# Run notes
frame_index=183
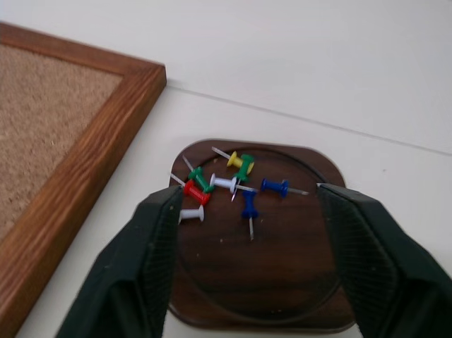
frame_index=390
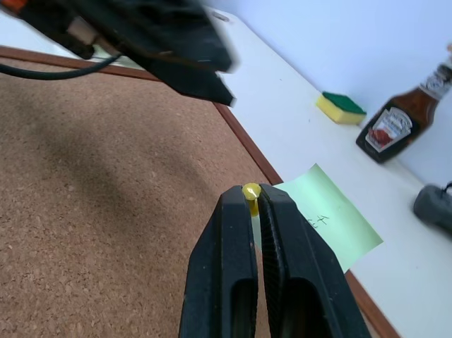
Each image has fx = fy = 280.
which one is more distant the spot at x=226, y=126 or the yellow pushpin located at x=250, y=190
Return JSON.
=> {"estimate": "spot at x=226, y=126"}
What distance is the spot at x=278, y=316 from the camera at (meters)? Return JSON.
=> {"estimate_m": 0.064}
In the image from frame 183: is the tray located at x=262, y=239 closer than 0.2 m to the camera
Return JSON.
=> {"estimate": true}
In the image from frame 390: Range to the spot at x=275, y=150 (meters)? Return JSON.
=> {"estimate_m": 0.353}
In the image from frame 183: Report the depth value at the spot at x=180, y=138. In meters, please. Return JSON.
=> {"estimate_m": 0.167}
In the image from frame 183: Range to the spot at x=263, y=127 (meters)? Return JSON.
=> {"estimate_m": 0.182}
